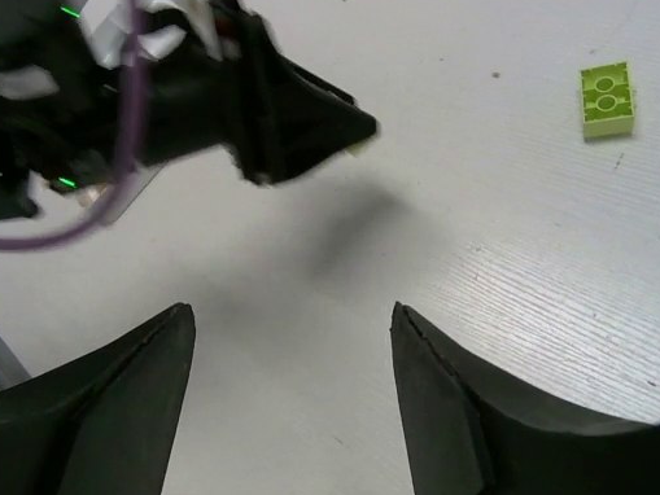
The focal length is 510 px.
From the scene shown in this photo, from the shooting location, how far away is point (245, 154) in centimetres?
30.1

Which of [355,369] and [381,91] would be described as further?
[381,91]

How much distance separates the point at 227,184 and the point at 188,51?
9.86 inches

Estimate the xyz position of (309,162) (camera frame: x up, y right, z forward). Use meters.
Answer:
(0.055, -0.014, 0.330)

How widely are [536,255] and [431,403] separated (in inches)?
11.78

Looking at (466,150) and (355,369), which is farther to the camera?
(466,150)

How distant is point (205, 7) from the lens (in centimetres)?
25.3

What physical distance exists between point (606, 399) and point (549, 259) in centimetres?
9.9

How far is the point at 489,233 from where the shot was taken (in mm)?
389

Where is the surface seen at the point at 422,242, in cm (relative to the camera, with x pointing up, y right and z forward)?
(0.4, 7.3, 41.0)

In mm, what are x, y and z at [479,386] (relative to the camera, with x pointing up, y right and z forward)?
(-24, 25, 87)

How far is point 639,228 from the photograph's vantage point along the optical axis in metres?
0.35

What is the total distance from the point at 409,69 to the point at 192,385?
0.35 meters

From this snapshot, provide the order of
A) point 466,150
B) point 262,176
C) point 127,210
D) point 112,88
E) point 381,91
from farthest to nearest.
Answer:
point 127,210
point 381,91
point 466,150
point 262,176
point 112,88

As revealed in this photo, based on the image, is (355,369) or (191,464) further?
(191,464)

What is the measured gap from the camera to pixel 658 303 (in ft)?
1.07

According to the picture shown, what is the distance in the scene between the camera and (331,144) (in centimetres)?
33.2

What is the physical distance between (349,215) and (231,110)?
188 millimetres

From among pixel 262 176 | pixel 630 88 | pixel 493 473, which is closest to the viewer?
pixel 493 473

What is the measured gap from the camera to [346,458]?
14.63 inches

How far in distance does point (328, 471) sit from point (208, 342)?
164 mm

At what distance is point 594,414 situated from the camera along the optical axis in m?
0.08

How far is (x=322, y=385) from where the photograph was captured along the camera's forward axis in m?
0.40
